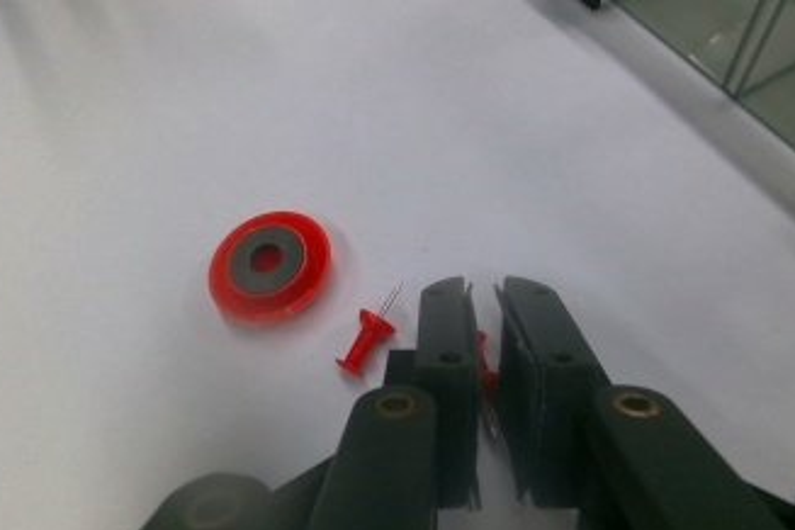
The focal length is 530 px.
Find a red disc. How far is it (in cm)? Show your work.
Position in the image: (271, 261)
Endpoints: (210, 267), (326, 267)
Size in the image = 326 - 210 = 116 px
Physical size ≈ 2.8 cm
Depth = focal length × physical size / size in the image = 530 × 2.8 / 116 = 12.8 cm
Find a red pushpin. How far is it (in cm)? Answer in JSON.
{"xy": [378, 329], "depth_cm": 11.3}
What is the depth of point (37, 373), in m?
0.128
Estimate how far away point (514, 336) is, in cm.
8.2
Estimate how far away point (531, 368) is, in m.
0.074
